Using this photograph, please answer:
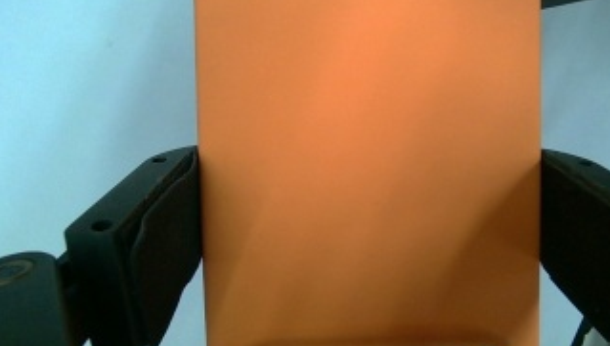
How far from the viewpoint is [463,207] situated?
0.266ft

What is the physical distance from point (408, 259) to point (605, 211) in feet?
0.117

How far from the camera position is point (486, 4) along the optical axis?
8.0 centimetres

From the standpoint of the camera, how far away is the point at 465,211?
81 mm

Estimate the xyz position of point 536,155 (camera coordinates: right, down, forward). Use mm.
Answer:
(47, -3, 80)

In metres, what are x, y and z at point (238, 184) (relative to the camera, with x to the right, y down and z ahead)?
(-0.013, 0.002, 0.085)

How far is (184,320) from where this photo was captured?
19.6cm

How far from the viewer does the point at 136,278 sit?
6.5 cm

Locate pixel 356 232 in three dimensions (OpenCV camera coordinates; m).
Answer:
(0.011, 0.012, 0.083)

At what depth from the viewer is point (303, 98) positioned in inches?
3.25

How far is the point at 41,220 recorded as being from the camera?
194mm

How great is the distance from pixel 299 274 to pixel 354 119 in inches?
1.30

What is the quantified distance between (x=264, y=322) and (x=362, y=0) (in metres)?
0.067

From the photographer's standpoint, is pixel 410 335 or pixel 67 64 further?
pixel 67 64

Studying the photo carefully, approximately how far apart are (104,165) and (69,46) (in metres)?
0.054

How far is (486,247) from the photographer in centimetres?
8.1

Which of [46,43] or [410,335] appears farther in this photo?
[46,43]

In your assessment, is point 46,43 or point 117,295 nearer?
point 117,295

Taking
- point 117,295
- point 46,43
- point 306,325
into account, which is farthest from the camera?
point 46,43

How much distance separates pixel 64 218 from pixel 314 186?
15.6 centimetres

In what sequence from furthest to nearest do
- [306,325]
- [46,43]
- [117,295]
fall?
[46,43]
[306,325]
[117,295]

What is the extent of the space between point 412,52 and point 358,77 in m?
0.012

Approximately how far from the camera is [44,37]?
191 millimetres
